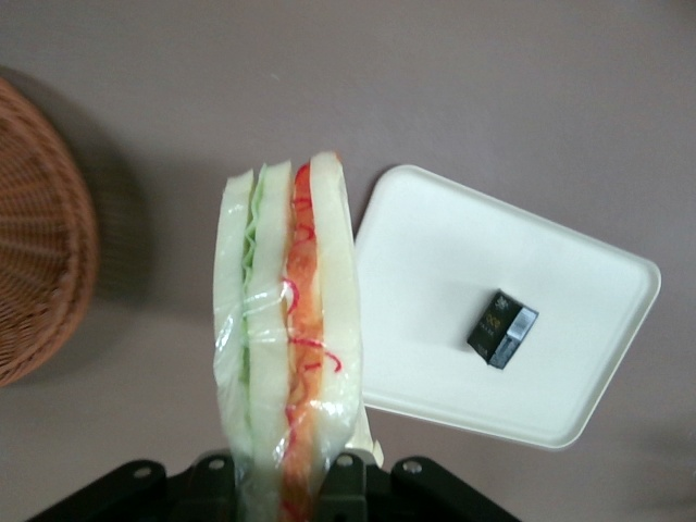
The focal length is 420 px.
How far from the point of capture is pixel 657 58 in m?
0.441

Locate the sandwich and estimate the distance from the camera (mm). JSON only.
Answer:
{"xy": [288, 348], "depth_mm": 119}

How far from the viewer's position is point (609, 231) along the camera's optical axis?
1.598 ft

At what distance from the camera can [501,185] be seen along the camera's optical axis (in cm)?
44.9

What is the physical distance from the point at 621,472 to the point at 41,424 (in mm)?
732

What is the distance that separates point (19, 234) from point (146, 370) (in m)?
0.171

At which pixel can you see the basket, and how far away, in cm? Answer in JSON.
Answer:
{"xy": [38, 240], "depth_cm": 37.0}

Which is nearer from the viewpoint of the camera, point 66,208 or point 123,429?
point 66,208

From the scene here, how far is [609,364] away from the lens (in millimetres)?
541

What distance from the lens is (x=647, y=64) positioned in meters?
0.441

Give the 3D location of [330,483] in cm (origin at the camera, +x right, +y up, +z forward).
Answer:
(-0.5, -5.1, 9.9)

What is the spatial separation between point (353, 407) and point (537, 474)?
1.870ft

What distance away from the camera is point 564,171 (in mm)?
457

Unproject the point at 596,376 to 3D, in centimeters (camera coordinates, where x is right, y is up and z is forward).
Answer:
(31.8, -14.3, 54.3)

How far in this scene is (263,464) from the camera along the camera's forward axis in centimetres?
11.2

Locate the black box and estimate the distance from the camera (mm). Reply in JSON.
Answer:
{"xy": [502, 330], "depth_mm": 443}

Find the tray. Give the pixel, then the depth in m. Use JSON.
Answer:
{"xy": [435, 273], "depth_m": 0.461}

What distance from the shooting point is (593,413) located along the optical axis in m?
0.558

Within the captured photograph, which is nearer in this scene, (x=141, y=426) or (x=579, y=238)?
(x=141, y=426)

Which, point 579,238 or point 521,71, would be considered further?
point 579,238

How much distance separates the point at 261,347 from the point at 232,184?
6.1 cm
